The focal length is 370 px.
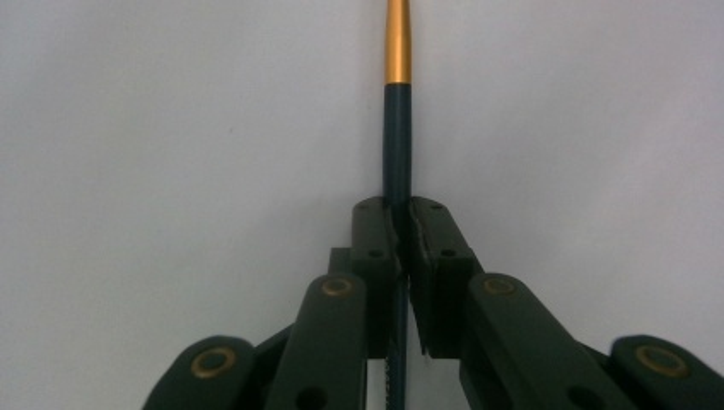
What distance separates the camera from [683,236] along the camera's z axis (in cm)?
12.0

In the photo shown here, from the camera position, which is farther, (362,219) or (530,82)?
(530,82)

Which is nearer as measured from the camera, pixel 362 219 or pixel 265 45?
pixel 362 219

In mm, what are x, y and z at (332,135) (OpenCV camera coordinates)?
(-9, -21, 112)

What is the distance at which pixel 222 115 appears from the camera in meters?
0.109

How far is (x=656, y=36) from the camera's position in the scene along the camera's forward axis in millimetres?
117

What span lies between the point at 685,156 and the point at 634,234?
3.0 cm

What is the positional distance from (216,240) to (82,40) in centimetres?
6.9

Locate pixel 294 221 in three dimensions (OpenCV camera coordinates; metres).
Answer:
(-0.020, 0.005, 0.112)

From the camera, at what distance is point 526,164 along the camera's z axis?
11.6cm

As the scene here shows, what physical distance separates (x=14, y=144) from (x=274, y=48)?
7.9 cm

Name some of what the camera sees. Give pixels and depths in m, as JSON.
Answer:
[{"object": "shaft", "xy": [397, 144], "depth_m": 0.094}]

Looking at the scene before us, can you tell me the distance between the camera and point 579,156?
0.117 metres

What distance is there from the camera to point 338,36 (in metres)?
0.110

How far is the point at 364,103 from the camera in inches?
4.40

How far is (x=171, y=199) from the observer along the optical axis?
4.31 inches

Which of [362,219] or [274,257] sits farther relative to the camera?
[274,257]

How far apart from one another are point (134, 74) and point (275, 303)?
0.260 feet
